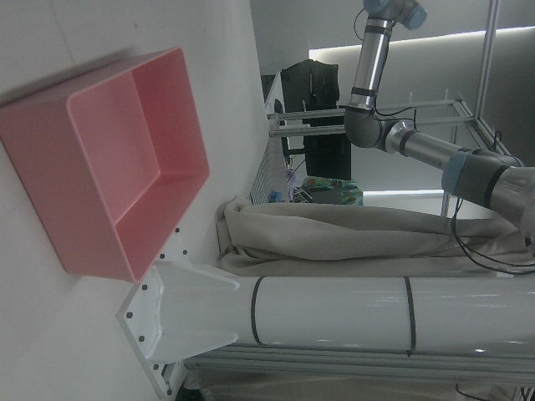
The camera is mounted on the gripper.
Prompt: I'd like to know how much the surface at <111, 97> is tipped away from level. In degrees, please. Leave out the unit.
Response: 1

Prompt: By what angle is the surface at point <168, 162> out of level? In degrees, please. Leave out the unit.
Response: 89

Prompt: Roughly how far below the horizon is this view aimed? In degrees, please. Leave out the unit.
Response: 12

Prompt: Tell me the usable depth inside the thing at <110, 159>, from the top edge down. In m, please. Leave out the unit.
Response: 0.097

